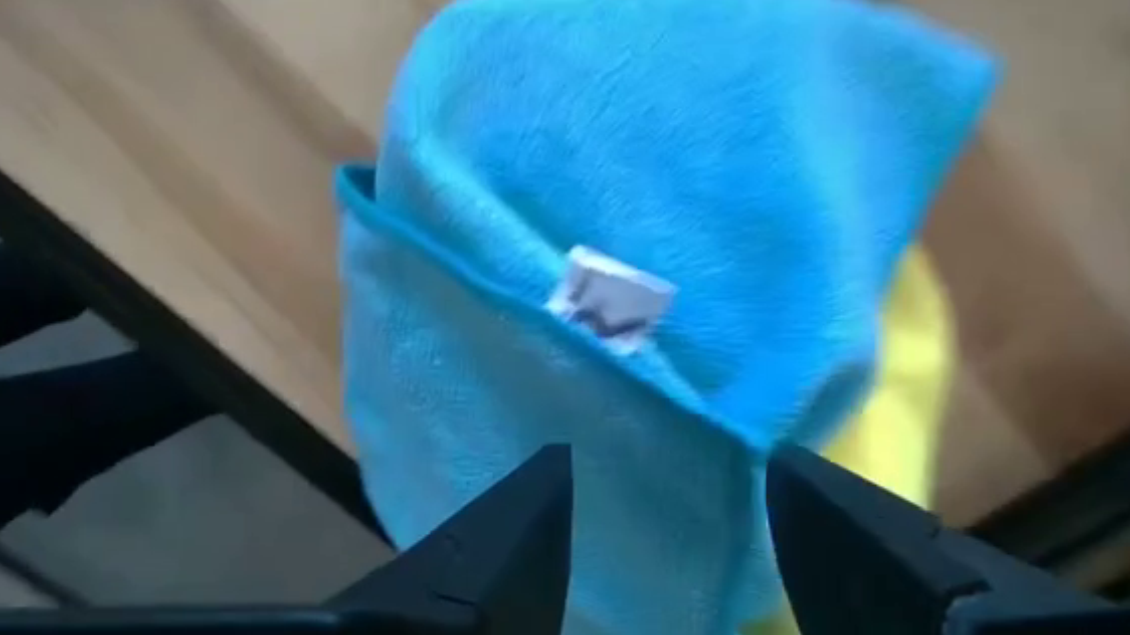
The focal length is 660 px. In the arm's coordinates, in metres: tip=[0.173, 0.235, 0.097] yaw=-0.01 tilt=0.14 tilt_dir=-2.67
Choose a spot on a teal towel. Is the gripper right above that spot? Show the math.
Teal towel: at (626, 398)
Going straight down, the gripper lands at: (684, 412)
Error right in the image: about -0.011 m
Error up in the image: about 0.003 m
Image right, in the arm's axes = (cos(yaw), sin(yaw)) = (cos(-0.01), sin(-0.01)) = (1.000, -0.010)
Image up, in the arm's axes = (-sin(yaw), cos(yaw)) = (0.010, 1.000)
Move = error right * image right + error up * image up = -0.011 * (1.000, -0.010) + 0.003 * (0.010, 1.000) = (-0.011, 0.003) m
Goal = tip + move = (0.173, 0.235) + (-0.011, 0.003) = (0.162, 0.238) m
Distance to move = sqrt((-0.011)^2 + 0.003^2) = 0.011 m
Lined up (within 0.02 m)? 0.011 < 0.02, so yes
